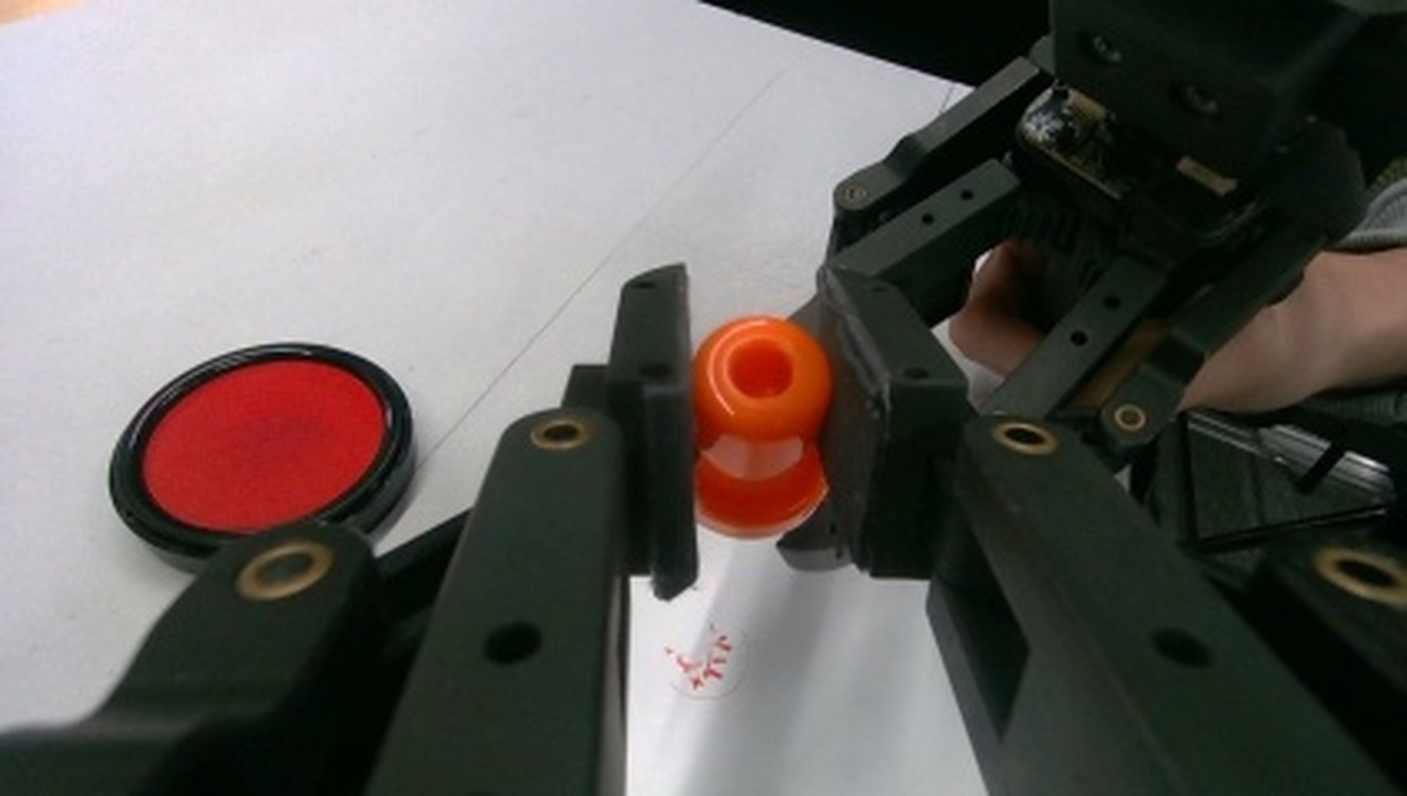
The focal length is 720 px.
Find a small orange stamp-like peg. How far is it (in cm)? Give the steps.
Location: (758, 359)
Endpoints: (763, 320), (763, 535)
Span in the image = 535 - 320 = 215 px
True span ≈ 3.1 cm
Distance = focal length * true span / span in the image = 720 * 3.1 / 215 = 10.4 cm
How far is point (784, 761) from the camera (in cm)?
16.4
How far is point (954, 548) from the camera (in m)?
0.077
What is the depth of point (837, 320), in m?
0.097
